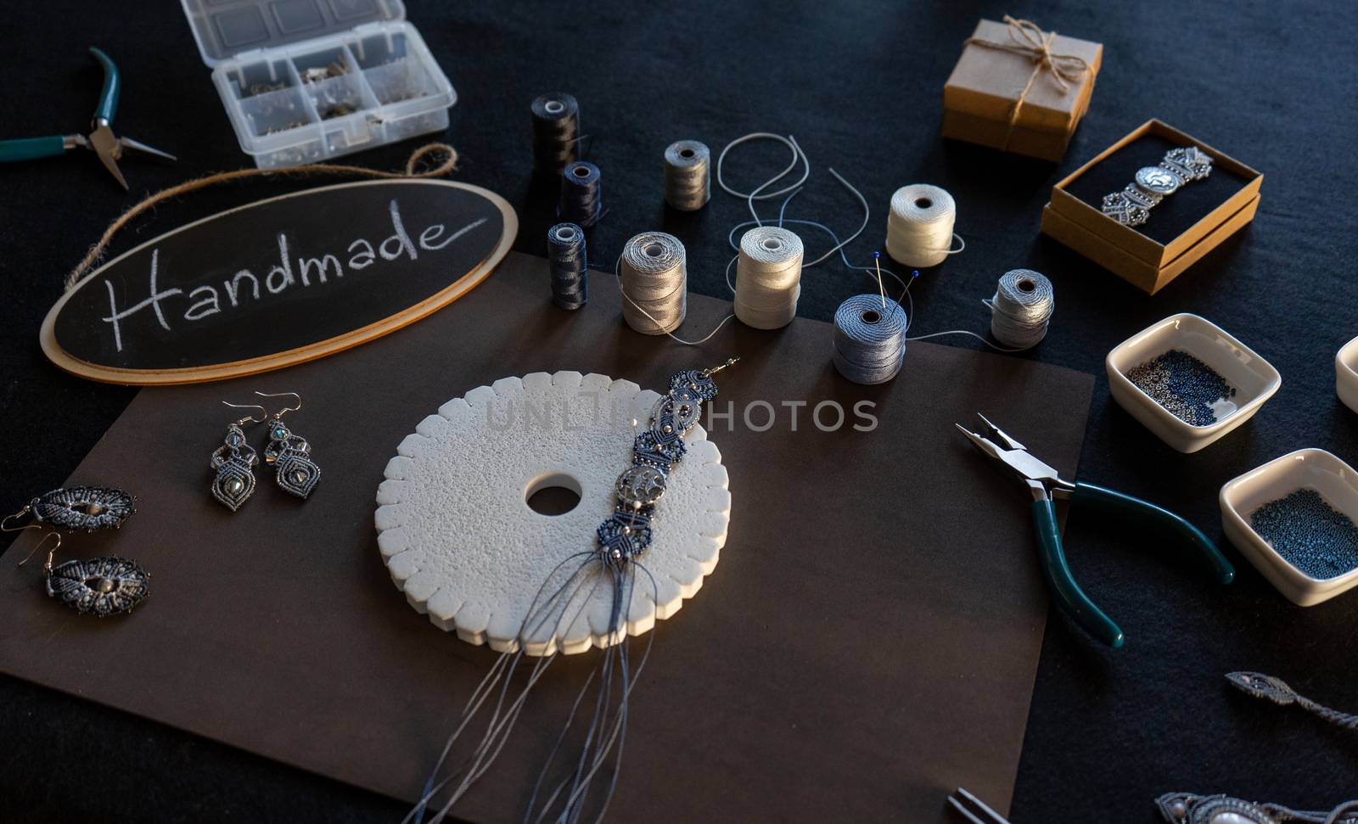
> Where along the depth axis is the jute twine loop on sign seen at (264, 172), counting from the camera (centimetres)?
78.4 centimeters
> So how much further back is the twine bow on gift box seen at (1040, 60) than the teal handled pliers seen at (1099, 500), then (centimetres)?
14.8 centimeters
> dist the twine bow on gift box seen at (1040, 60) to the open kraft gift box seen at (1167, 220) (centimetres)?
10.9 centimeters
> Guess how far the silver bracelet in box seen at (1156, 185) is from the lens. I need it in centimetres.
73.3 centimeters
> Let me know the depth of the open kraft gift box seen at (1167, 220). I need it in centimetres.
72.7 centimeters
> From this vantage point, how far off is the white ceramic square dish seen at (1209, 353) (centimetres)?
67.8 centimeters
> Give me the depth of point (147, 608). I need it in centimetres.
61.9 centimeters
